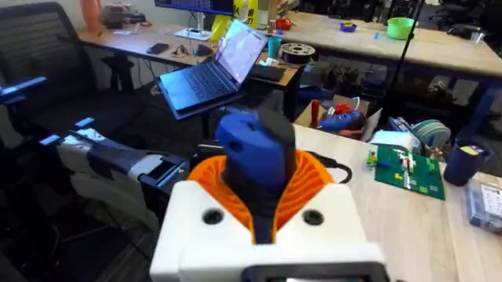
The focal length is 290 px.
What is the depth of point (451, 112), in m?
2.03
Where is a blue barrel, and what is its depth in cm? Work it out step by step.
Pixel: (464, 164)
Endpoints: (455, 185), (476, 142)
Span in the image = √((476 - 455)² + (185 - 142)²) = 48 px
Real span ≈ 11.5 cm
Depth = focal length × real span / span in the image = 290 × 11.5 / 48 = 69.5 cm
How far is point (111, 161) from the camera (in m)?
0.42
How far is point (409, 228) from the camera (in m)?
0.59
